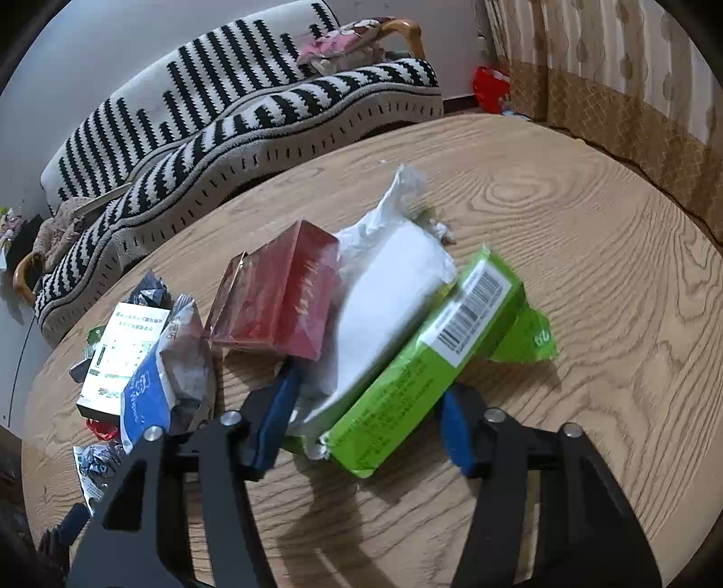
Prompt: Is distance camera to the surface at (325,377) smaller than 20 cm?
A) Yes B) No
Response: A

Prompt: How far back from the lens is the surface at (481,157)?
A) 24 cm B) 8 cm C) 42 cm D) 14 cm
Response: A

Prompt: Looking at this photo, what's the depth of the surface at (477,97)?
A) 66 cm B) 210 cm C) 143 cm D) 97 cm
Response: C

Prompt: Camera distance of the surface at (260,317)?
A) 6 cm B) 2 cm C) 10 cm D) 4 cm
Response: C

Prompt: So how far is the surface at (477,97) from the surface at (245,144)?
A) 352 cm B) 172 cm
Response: B

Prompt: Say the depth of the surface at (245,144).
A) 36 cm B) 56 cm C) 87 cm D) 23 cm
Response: B

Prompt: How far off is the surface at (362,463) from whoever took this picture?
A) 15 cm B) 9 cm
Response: B

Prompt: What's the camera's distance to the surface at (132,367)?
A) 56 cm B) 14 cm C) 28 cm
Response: B

